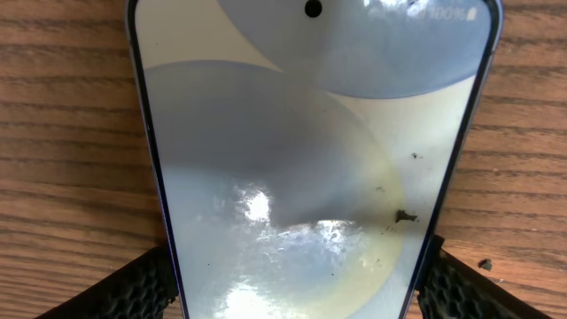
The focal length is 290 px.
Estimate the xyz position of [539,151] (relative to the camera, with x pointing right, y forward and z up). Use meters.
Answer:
(0.071, 0.079, 0.002)

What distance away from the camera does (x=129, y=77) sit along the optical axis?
0.070 meters

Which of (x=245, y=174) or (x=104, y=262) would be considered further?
(x=104, y=262)

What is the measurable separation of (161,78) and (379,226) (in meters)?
0.066

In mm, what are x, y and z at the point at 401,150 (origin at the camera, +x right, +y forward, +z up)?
(28, 68, 2)

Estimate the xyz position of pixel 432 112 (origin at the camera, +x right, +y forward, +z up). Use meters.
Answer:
(0.033, 0.064, 0.011)

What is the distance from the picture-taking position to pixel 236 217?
79 mm

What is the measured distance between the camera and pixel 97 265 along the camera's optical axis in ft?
0.324

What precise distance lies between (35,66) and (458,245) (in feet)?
0.428

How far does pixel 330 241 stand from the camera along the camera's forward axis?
0.081 metres

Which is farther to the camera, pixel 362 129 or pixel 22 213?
pixel 22 213

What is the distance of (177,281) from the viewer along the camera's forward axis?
0.297 ft

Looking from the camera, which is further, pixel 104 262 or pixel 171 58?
pixel 104 262

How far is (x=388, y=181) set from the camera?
2.84 inches

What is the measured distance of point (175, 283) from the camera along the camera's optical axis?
9.1 centimetres

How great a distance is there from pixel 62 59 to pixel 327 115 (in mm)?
64

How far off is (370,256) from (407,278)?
0.015 metres

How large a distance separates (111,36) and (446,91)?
0.251 ft

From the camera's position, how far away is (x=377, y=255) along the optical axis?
3.25 inches

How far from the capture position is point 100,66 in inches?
2.71
